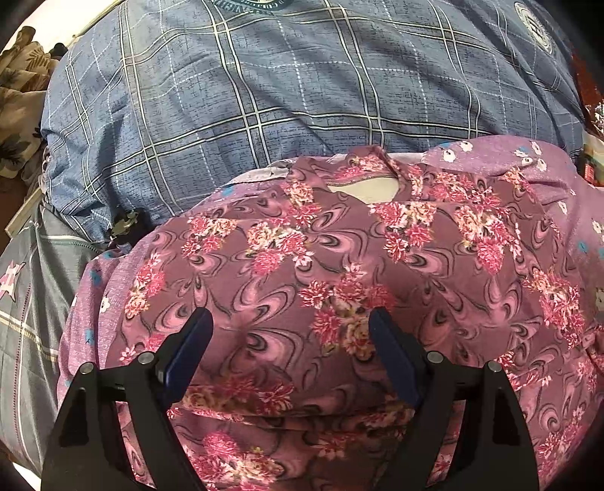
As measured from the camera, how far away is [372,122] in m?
0.222

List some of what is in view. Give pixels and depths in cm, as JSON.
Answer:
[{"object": "blouse", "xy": [340, 272], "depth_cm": 15.3}, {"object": "blue checked cover", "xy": [283, 94], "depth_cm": 21.2}]

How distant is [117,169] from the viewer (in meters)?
0.258

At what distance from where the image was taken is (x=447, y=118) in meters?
0.204

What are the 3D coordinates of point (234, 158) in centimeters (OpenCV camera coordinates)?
(-6.4, -10.4, 25.4)

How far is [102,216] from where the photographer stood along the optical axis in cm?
28.5

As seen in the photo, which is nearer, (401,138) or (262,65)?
(262,65)

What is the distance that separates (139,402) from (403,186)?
0.233 m

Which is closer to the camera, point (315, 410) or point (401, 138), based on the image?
point (315, 410)

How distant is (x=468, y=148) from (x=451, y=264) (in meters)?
0.172

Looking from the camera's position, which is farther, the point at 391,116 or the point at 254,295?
the point at 391,116

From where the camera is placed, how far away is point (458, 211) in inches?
5.61

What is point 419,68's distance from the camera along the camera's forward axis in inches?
6.99

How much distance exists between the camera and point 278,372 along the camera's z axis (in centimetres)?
11.2

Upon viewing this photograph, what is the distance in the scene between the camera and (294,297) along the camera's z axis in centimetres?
14.4

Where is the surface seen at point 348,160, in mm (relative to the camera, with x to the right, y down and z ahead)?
(62, -91, 229)

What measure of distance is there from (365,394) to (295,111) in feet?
0.834

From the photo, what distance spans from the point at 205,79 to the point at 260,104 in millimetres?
73
